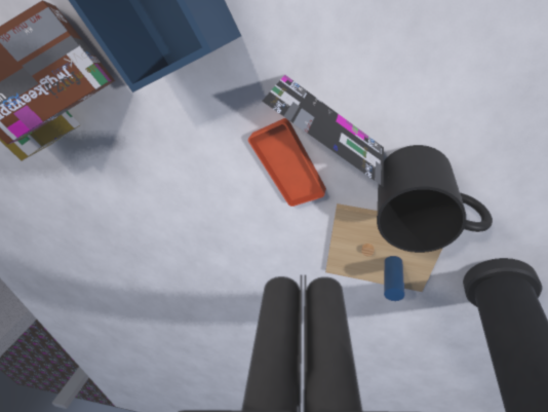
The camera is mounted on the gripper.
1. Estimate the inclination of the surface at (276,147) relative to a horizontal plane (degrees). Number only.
0
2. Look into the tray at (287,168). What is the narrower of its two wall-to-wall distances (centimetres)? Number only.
4.9
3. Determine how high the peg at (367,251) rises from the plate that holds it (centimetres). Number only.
0.8
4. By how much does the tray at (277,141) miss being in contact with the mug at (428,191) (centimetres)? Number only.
6.5
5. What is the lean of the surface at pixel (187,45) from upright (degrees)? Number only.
90
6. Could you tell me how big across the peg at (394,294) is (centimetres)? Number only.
2.5
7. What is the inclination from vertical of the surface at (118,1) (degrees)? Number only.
0
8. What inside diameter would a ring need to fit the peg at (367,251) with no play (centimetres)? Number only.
1.6
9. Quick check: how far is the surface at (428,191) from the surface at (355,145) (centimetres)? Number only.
11.8
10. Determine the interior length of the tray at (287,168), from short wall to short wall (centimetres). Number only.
10.1
